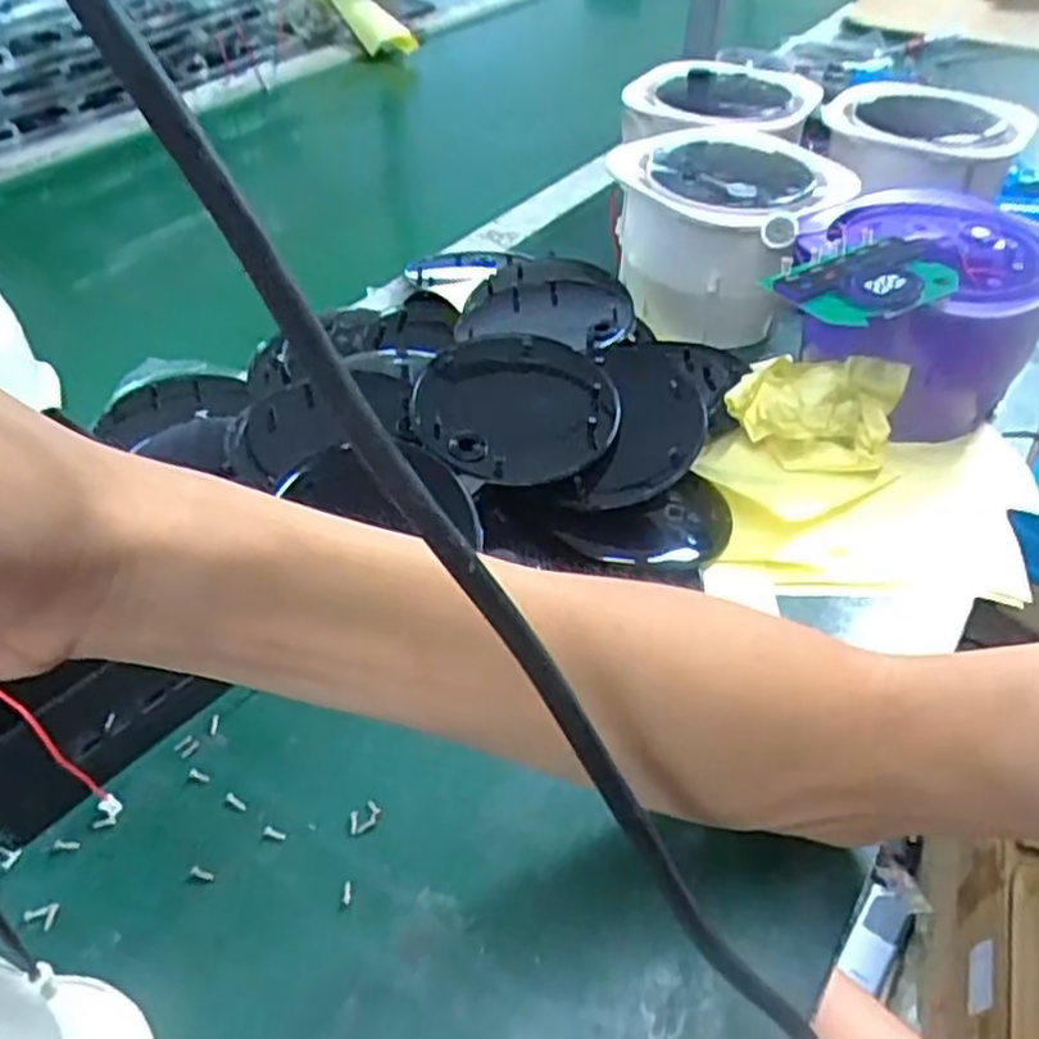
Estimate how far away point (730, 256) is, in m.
0.521
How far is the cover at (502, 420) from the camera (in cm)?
43.2
